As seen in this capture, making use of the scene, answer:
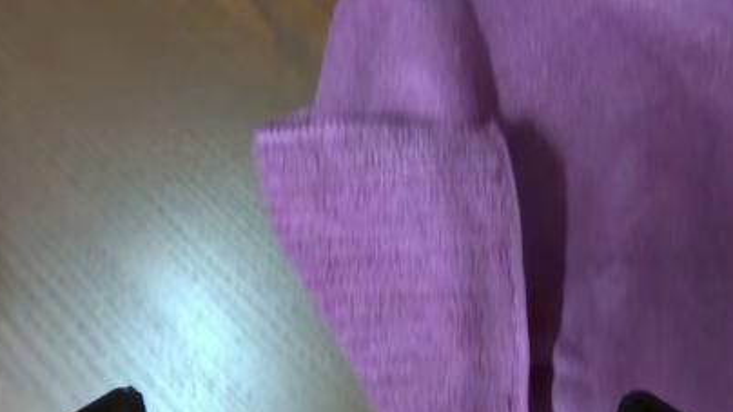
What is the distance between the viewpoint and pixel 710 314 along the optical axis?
0.198 m

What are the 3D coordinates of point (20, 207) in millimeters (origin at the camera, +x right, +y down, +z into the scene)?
(-147, 1, 251)

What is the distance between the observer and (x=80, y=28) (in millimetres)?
245

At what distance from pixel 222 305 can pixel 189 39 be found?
10.7 cm

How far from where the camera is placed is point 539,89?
20.9 cm

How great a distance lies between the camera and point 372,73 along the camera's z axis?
220 millimetres

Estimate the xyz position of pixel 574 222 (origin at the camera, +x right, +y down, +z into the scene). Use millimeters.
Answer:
(73, 6, 207)

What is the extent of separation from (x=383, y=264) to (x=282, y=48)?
0.300 ft

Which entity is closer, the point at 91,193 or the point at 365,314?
the point at 365,314

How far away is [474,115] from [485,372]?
93mm

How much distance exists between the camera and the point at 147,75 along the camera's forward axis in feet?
0.785

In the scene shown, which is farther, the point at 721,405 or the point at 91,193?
the point at 91,193

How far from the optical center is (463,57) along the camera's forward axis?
214mm

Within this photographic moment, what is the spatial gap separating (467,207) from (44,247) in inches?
6.98

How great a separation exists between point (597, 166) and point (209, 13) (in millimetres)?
158

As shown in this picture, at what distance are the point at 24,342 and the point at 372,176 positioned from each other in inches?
6.65

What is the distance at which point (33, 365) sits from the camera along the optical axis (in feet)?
0.821

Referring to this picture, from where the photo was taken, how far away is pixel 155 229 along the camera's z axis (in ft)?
0.784

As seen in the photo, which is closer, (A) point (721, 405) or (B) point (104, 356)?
(A) point (721, 405)

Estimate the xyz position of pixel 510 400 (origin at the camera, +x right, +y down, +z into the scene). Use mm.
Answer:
(52, 70, 210)

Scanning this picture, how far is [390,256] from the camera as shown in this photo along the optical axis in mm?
214
